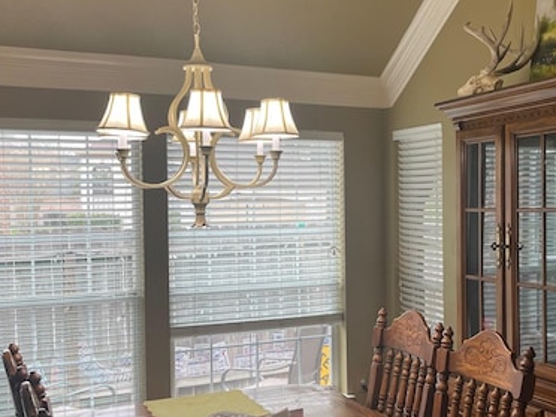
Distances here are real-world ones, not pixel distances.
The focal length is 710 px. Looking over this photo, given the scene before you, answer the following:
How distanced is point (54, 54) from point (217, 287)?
1536 millimetres

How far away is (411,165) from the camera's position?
431cm

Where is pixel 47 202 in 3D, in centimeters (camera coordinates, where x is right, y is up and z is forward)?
(-120, 3, 384)

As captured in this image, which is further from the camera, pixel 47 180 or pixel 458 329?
pixel 47 180

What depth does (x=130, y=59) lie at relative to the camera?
391cm

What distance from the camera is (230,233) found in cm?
424

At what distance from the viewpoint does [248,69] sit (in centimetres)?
410

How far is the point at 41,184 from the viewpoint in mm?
3825

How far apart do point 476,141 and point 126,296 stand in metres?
2.09

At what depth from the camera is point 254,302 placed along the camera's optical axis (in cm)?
430

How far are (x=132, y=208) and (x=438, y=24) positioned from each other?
1.98 m

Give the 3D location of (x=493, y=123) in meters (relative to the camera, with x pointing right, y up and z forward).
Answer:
(0.91, 0.36, 2.94)

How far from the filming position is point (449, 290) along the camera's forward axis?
153 inches

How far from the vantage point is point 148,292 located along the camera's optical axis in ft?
13.1

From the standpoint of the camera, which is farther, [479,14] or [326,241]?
[326,241]

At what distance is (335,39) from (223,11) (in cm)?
69

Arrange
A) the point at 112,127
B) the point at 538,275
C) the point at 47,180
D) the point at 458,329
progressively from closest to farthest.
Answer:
the point at 112,127
the point at 538,275
the point at 458,329
the point at 47,180

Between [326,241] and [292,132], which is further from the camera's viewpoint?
[326,241]

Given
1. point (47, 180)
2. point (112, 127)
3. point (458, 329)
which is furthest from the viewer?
point (47, 180)

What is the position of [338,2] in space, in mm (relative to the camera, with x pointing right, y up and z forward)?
(326, 1105, 3799)

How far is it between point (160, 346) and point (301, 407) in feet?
5.05

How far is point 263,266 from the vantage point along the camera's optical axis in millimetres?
4328

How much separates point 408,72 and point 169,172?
5.03 feet
